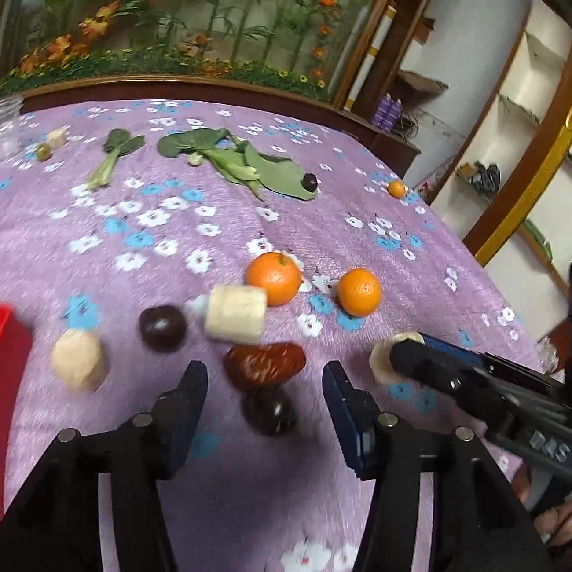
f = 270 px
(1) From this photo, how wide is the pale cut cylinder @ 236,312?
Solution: 29 mm
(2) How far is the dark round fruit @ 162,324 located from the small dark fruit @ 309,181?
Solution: 259 mm
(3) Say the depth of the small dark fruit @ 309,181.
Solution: 310 mm
